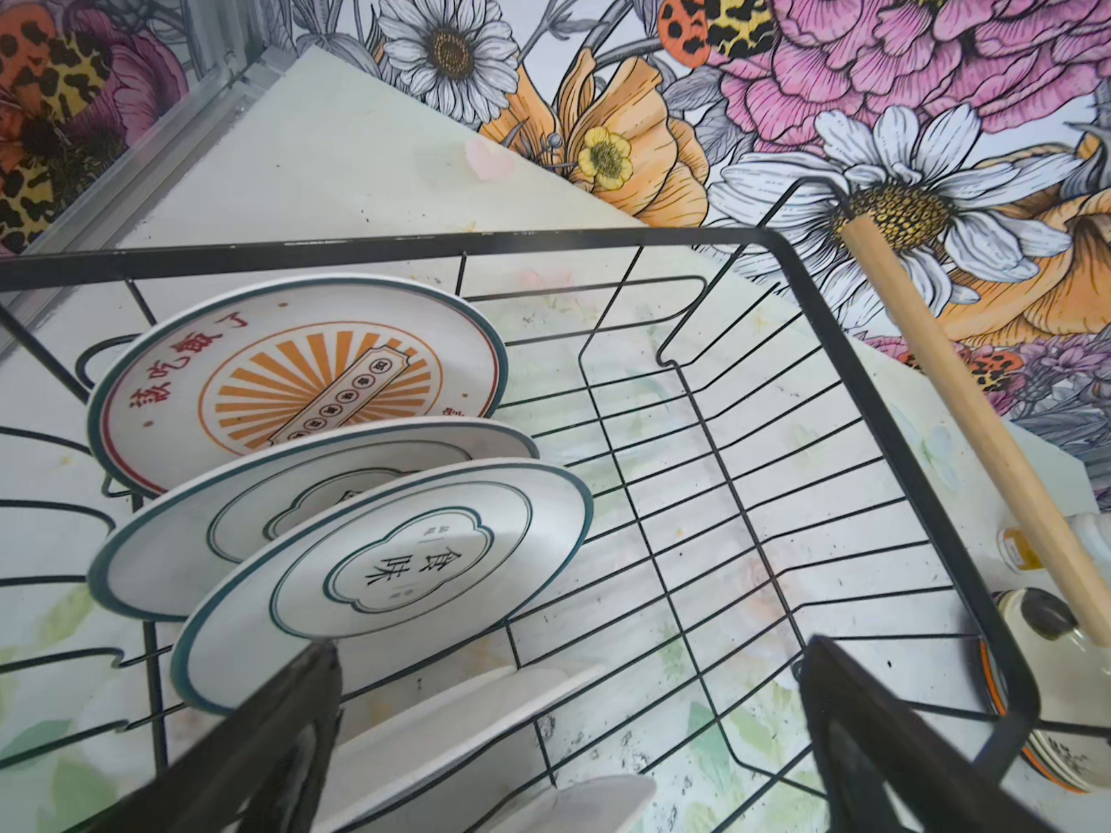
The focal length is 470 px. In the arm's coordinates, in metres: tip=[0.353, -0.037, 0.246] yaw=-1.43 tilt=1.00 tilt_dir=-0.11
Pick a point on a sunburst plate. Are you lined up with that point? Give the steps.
Sunburst plate: pixel (298, 375)
Going straight down, the gripper lands at: (432, 669)
Error right in the image ~ -0.087 m
Error up in the image ~ 0.113 m
Image right, in the arm's axes = (cos(yaw), sin(yaw)) = (cos(-1.43), sin(-1.43)) = (0.140, -0.990)
Image up, in the arm's axes = (-sin(yaw), cos(yaw)) = (0.990, 0.140)
Move = error right * image right + error up * image up = -0.087 * (0.140, -0.990) + 0.113 * (0.990, 0.140) = (0.100, 0.102) m
Goal = tip + move = (0.353, -0.037) + (0.100, 0.102) = (0.453, 0.065) m
Distance to move = sqrt(0.100**2 + 0.102**2) = 0.143 m
Lined up (within 0.02 m)? 0.143 >= 0.02, so no
